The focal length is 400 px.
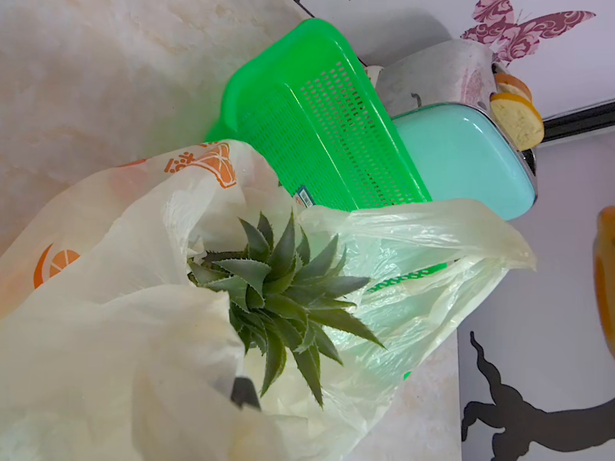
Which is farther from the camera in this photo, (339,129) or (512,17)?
(512,17)

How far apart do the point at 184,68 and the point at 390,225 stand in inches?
11.80

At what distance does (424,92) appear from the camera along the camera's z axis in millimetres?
599

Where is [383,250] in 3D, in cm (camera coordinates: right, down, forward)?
(4.9, 1.1, 30.1)

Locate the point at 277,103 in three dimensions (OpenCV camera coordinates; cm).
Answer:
(-4.4, -16.8, 54.3)

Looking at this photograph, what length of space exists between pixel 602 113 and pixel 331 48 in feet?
2.052

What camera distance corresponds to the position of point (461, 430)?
2.897 ft

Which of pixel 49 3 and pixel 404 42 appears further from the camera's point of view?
pixel 404 42

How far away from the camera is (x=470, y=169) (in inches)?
24.59

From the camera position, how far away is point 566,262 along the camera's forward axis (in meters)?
0.847

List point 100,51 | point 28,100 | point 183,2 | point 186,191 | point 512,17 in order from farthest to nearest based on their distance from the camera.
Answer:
point 512,17, point 183,2, point 100,51, point 28,100, point 186,191

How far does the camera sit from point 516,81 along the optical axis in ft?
2.021

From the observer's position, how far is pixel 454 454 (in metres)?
0.771

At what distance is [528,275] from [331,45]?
1.991 ft

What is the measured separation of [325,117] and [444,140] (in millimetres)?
162

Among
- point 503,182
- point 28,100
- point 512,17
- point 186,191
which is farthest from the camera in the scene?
point 512,17

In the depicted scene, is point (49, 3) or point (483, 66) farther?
point (483, 66)

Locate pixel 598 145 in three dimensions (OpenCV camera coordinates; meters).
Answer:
(0.531, -0.159, 0.873)

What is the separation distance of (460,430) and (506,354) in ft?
0.548

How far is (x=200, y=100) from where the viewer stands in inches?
17.54

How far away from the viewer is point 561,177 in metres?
0.894

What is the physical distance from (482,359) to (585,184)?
36.1 cm

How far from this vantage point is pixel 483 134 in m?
0.575
